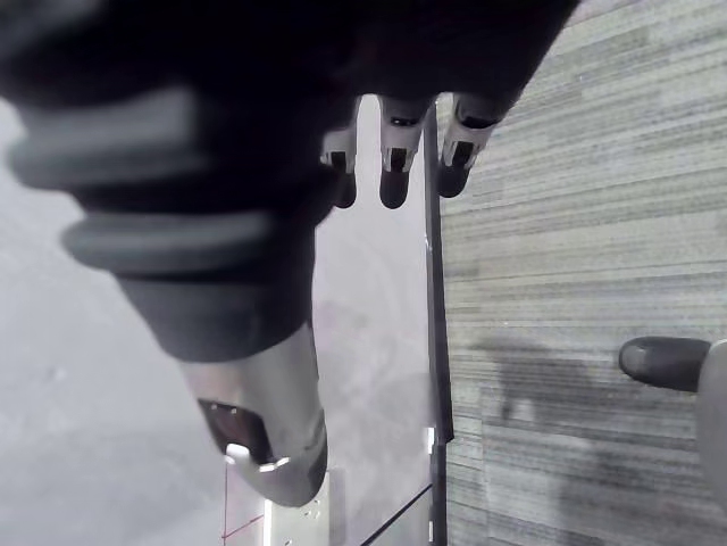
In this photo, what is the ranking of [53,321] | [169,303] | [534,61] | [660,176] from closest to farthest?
[169,303], [534,61], [53,321], [660,176]

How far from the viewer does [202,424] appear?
255 millimetres

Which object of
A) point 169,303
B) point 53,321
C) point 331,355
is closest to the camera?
point 169,303

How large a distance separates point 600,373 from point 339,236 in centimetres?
44.0

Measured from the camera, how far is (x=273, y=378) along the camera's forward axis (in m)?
0.07

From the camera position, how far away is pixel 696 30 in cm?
48.9

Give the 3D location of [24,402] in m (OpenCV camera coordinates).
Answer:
(-0.170, 0.060, 0.174)

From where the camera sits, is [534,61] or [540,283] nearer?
[534,61]

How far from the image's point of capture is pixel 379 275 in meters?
0.49

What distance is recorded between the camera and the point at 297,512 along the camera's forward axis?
1.067 feet

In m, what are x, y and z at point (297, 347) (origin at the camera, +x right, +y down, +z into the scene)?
(-0.011, 0.012, 0.067)

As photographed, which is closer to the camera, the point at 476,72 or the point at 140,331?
the point at 476,72

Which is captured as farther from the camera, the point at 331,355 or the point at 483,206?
the point at 483,206

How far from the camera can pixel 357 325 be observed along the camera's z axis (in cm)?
43.1

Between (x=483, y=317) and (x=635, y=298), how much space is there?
0.707 ft

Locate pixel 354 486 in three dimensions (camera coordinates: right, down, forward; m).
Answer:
(0.000, 0.237, 0.405)

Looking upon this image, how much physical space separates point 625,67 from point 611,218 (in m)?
0.25

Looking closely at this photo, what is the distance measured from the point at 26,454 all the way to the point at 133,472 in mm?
60

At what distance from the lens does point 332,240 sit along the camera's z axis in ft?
1.31

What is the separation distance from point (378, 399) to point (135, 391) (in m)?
0.31

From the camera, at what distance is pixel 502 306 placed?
59.3 cm

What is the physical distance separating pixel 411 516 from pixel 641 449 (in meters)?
0.34

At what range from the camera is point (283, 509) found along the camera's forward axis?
1.025 ft
